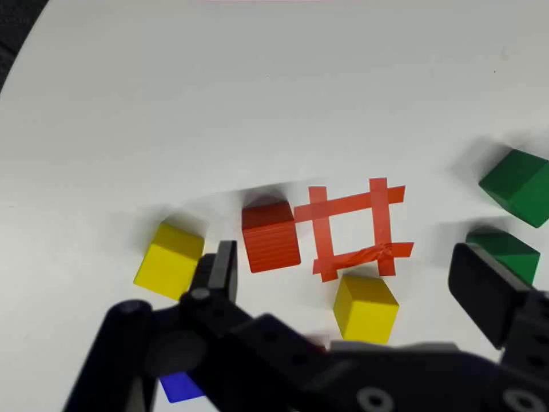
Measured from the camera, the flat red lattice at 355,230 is 425 mm away.
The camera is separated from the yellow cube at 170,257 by 364 mm.
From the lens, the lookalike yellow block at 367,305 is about 400 mm away.
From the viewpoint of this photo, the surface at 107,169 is 380 mm away.
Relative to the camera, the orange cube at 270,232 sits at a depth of 360 mm.
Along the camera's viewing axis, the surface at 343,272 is 443 mm out.
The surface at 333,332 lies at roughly 470 mm from the camera.
